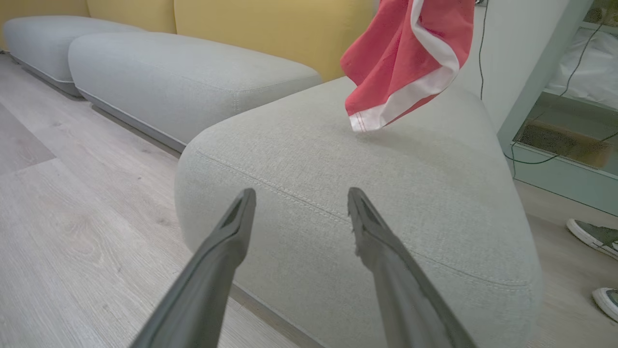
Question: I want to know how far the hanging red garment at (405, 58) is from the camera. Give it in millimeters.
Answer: Estimated at 298 millimeters.

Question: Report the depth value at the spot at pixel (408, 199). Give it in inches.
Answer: That's 11.8 inches.

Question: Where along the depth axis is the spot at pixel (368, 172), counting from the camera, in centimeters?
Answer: Maybe 33.3 centimeters.

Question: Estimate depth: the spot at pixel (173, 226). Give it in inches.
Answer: I'd say 24.8 inches.

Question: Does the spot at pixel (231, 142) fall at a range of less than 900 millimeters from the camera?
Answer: yep

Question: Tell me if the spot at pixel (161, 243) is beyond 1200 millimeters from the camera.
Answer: nope

